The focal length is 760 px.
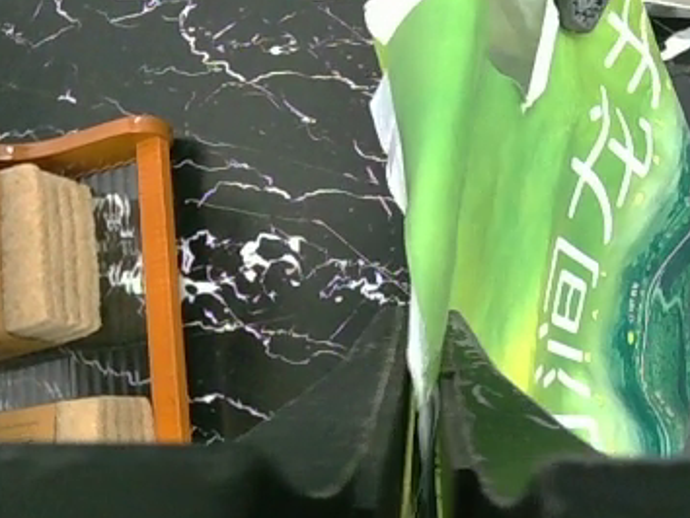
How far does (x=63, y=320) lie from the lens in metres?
0.461

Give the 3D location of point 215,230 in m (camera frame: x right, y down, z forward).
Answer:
(-0.081, -0.018, 0.492)

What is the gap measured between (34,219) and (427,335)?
0.393 m

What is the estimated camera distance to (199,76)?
51.9 cm

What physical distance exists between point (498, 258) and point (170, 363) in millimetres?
320

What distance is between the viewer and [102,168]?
526 mm

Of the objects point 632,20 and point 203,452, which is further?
point 632,20

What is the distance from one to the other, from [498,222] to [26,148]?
1.344 feet

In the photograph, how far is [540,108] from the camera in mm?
187

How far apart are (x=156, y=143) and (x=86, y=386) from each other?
160mm

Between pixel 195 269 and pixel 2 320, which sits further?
pixel 195 269

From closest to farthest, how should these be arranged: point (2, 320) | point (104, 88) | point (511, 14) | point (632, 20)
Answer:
point (511, 14) < point (632, 20) < point (2, 320) < point (104, 88)

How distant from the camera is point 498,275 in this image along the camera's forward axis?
0.175 m

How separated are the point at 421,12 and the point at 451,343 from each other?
0.060 m

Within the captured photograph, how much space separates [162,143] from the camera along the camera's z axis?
491mm

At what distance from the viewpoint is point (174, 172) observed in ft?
1.682

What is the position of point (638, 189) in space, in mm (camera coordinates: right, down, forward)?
(97, -23, 242)

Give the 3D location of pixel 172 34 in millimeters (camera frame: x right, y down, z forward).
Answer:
(-118, -156, 535)

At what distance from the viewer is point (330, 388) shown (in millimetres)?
102

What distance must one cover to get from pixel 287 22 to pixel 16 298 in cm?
23.6

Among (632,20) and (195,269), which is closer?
(632,20)

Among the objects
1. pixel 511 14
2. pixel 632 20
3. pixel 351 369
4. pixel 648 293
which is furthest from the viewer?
pixel 648 293

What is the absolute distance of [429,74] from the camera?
13.6 cm
